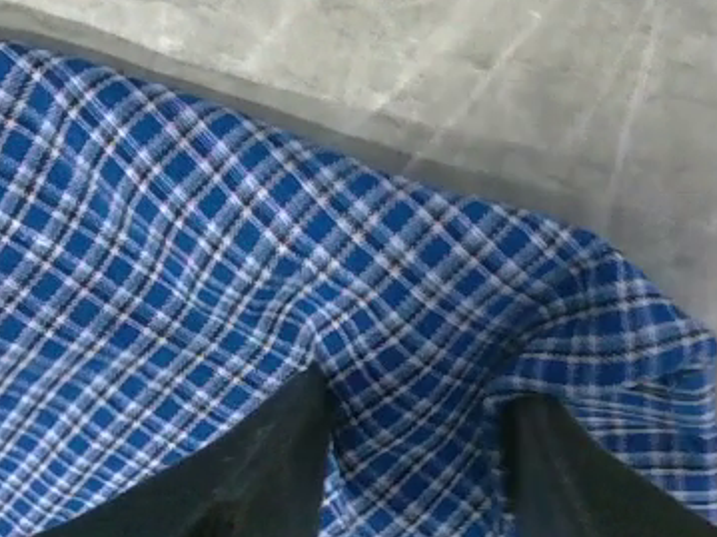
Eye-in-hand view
Taking 0.2 m as the threshold, is the point at (270,32) beyond it from the camera? Reply YES or NO.
Answer:
NO
Can you tell how far the point at (302,500) is from the camera in metres?
Answer:
around 0.119 m
Compute the depth of the point at (178,58) in camera coordinates. I need it in metres.
Answer:
around 0.137 m
In this picture, how far from the camera is the point at (256,336) in metres?
Answer:
around 0.148 m
